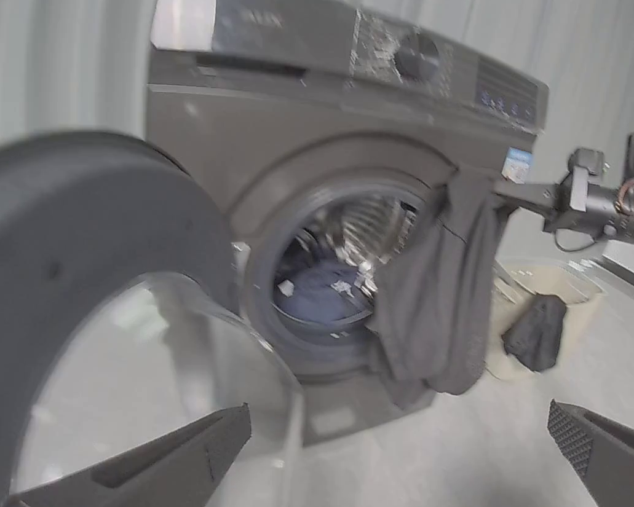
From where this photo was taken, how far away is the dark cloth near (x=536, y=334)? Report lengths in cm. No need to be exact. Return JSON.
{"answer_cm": 73}
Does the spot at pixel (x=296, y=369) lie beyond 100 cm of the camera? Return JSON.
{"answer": false}
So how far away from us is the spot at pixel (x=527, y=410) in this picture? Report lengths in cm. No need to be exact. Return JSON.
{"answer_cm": 79}
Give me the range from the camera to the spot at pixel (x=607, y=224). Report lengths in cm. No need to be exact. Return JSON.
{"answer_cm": 24}
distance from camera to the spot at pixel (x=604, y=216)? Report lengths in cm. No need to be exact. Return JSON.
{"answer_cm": 24}
